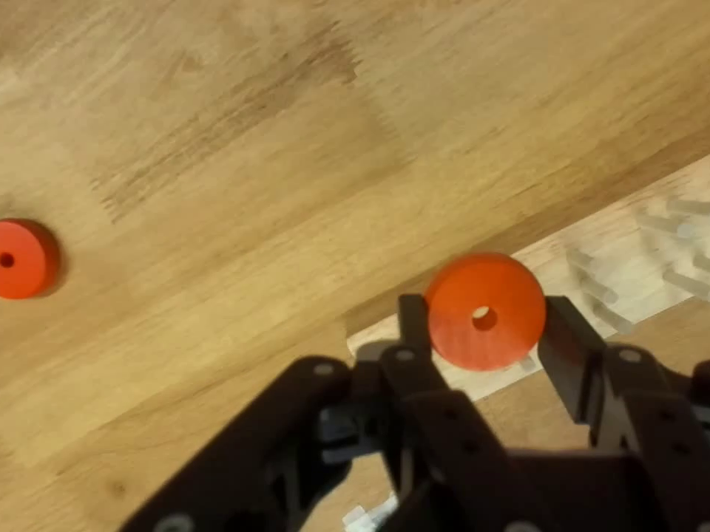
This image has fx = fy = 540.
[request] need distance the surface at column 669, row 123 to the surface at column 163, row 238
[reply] 23.3 centimeters
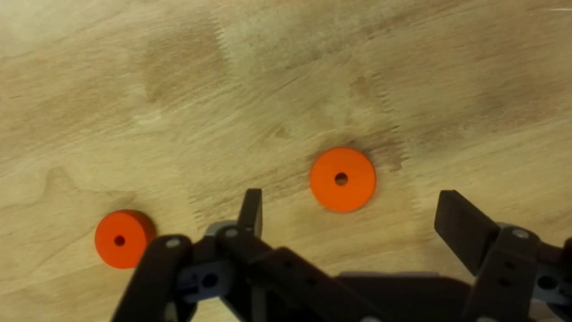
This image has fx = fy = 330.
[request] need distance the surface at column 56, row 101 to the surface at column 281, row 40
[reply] 15.4 centimeters
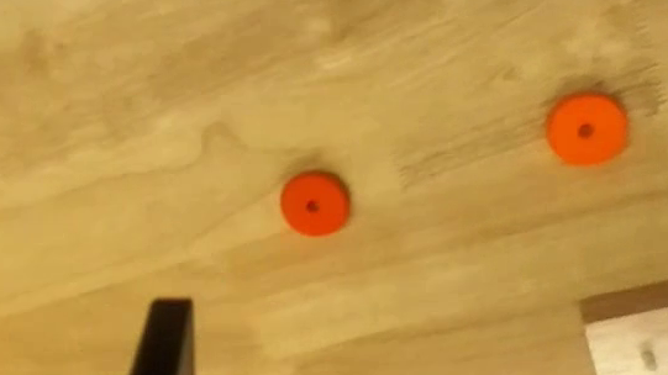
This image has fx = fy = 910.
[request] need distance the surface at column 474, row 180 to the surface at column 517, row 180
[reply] 2.2 centimeters
